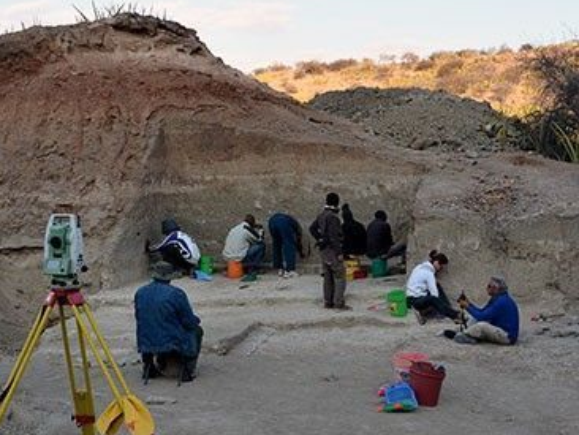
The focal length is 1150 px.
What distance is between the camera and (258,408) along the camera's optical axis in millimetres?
10401

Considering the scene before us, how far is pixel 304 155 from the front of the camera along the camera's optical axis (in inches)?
702

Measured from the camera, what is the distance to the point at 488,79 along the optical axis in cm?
3743

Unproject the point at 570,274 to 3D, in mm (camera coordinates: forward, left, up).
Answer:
(14984, -3695, -749)

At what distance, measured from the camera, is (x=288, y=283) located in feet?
53.3

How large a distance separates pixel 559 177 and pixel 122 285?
663 cm

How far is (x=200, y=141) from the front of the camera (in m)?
18.1

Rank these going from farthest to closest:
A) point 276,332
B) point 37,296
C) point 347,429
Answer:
point 37,296 > point 276,332 > point 347,429

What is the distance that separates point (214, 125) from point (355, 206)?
2.58 m

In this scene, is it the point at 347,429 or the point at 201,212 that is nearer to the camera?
the point at 347,429

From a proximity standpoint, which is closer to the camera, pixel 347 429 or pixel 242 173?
pixel 347 429

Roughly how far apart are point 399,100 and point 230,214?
6506 millimetres

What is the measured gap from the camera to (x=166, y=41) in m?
19.0

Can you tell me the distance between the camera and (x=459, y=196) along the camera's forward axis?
53.5 feet

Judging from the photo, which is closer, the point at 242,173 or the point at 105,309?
the point at 105,309

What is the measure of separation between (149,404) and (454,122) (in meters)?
12.3

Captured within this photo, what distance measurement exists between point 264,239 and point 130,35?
422 centimetres

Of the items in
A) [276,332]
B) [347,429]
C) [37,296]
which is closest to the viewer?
[347,429]

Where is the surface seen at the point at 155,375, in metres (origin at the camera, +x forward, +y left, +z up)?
(11.48, 1.34, -1.58)

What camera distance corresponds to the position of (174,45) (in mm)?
19055

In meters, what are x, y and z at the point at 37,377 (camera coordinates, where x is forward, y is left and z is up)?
(11.59, 2.54, -1.61)

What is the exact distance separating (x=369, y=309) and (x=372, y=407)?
4214 millimetres

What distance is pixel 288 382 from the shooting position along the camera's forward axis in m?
11.4
